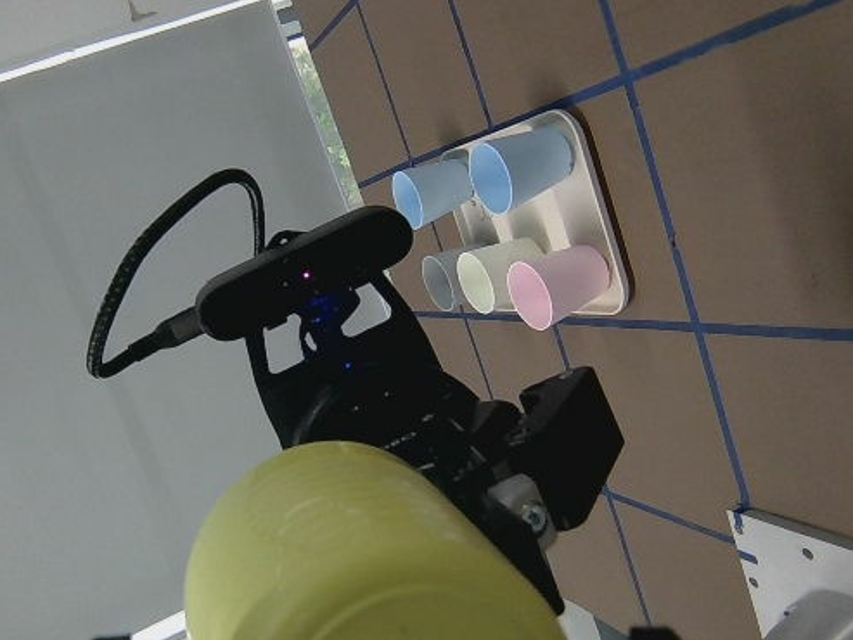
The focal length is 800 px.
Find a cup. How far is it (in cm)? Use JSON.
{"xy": [514, 168], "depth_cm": 79.1}
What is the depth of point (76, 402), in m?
2.006
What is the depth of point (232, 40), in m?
2.013
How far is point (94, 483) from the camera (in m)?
2.042
